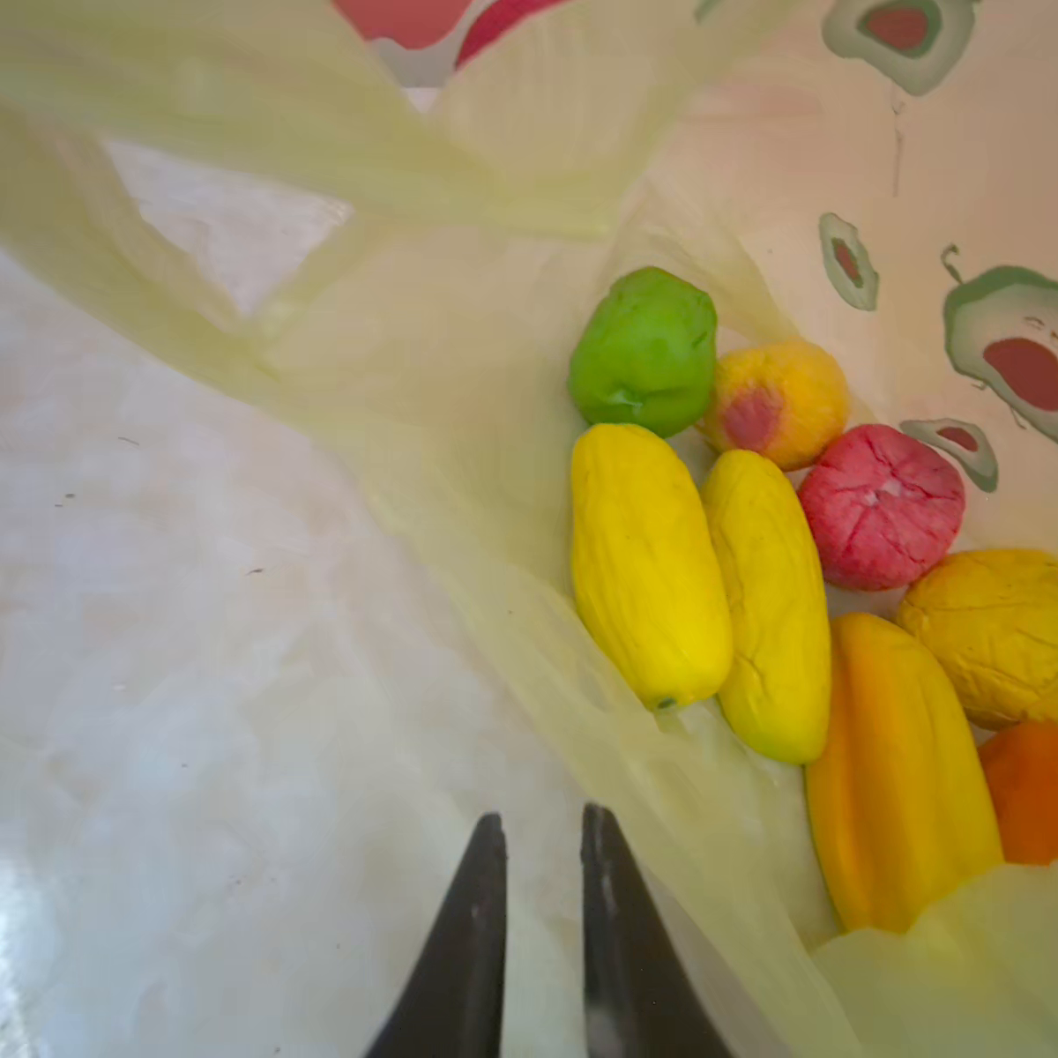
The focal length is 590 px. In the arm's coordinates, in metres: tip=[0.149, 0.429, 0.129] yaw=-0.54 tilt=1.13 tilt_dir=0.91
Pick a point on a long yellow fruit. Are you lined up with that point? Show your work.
Long yellow fruit: pixel (896, 787)
Spot straight below the gripper: (446, 920)
Gap right in the picture ~ 0.145 m
Gap up in the picture ~ 0.037 m
Picture right, in the arm's axes = (cos(yaw), sin(yaw)) = (cos(-0.54), sin(-0.54)) = (0.858, -0.514)
Picture up, in the arm's axes = (-sin(yaw), cos(yaw)) = (0.514, 0.858)
Move = gap right * picture right + gap up * picture up = 0.145 * (0.858, -0.514) + 0.037 * (0.514, 0.858) = (0.143, -0.043) m
Goal = tip + move = (0.149, 0.429) + (0.143, -0.043) = (0.292, 0.386) m
Distance to move = sqrt(0.143**2 + (-0.043)**2) = 0.149 m
Lined up (within 0.02 m)? 0.149 >= 0.02, so no
